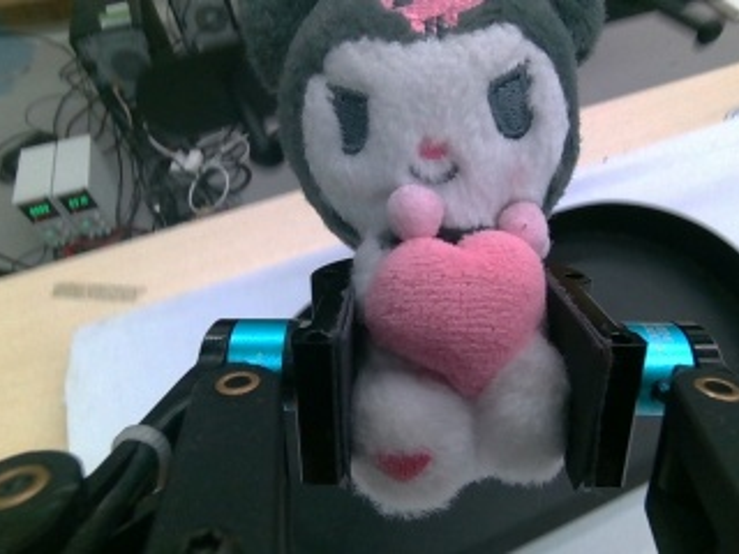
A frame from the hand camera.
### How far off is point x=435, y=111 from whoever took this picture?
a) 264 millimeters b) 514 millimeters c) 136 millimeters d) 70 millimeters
d)

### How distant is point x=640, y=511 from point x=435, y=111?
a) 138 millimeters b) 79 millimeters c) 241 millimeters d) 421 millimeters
c)

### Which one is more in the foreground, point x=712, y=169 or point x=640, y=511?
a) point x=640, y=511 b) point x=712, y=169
a)

